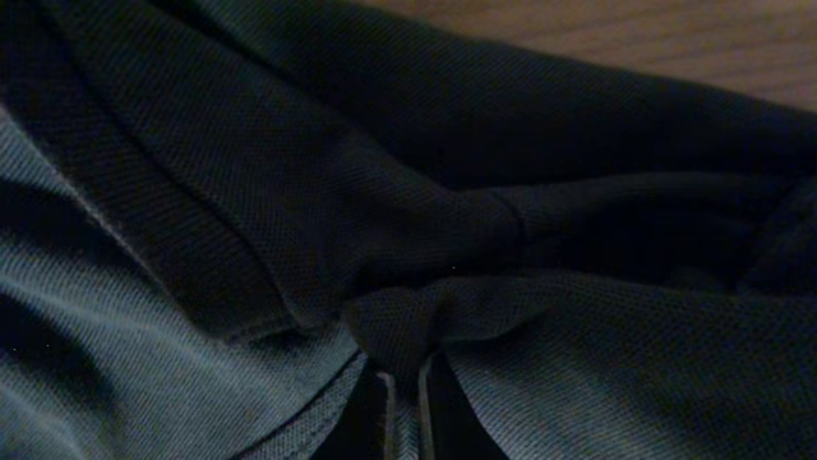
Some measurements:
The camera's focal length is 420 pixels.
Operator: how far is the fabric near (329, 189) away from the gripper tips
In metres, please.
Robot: 0.047
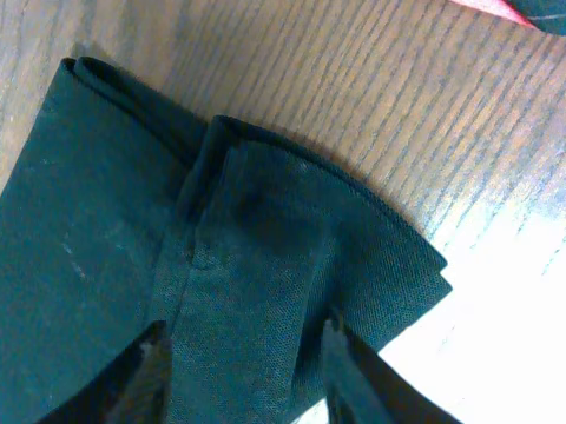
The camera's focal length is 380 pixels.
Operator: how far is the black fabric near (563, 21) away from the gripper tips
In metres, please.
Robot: 0.128
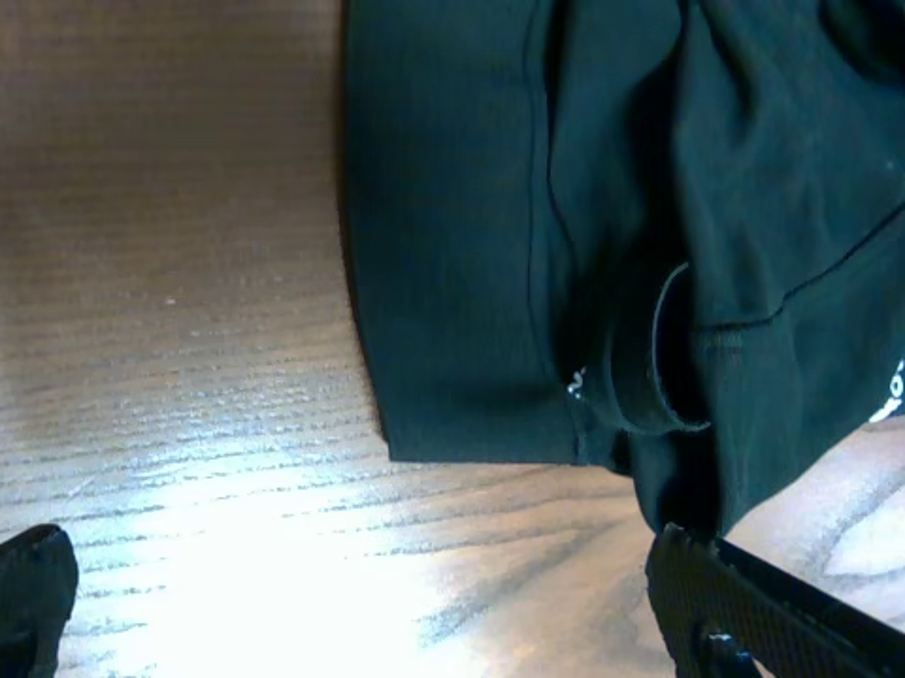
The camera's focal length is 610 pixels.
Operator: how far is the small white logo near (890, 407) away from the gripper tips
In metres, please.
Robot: 0.260
